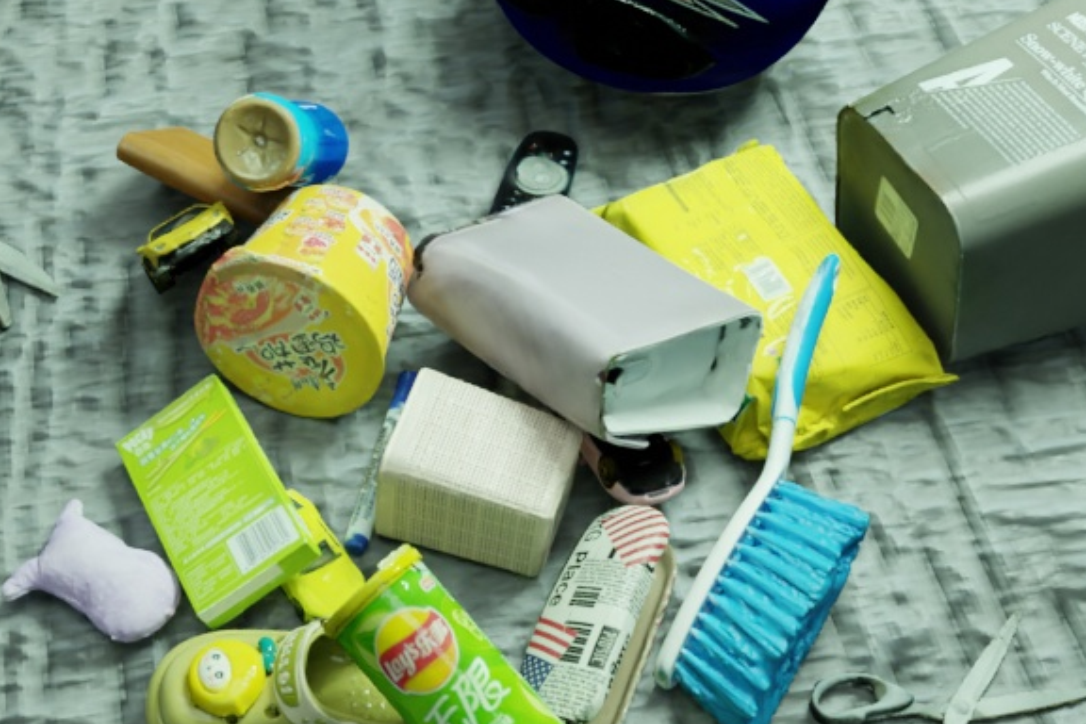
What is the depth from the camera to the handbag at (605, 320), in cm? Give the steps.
Opposite edges: (436, 234), (738, 412)
True size parallel to the image plane: about 23.1 cm
Size in pixels = sqrt((738 - 436)^2 + (412 - 234)^2) = 351 px
Focal length: about 1730 px
Distance from the camera = focal length * true size / size in pixels = 1730 * 23.1 / 351 = 113.9 cm
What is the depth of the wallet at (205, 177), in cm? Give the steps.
Opposite edges: (128, 133), (276, 207)
True size parallel to the image plane: about 12.4 cm
Size in pixels = sqrt((276 - 128)^2 + (207 - 133)^2) = 165 px
Distance from the camera = focal length * true size / size in pixels = 1730 * 12.4 / 165 = 130.0 cm
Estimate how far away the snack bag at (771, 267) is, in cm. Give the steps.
Opposite edges: (703, 164), (850, 430)
True size parallel to the image plane: about 21.2 cm
Size in pixels = sqrt((850 - 703)^2 + (430 - 164)^2) = 304 px
Distance from the camera = focal length * true size / size in pixels = 1730 * 21.2 / 304 = 120.6 cm
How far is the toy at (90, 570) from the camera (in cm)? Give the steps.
Opposite edges: (43, 546), (162, 628)
True size parallel to the image plane: about 9.2 cm
Size in pixels = sqrt((162 - 43)^2 + (628 - 546)^2) = 145 px
Distance from the camera = focal length * true size / size in pixels = 1730 * 9.2 / 145 = 109.8 cm
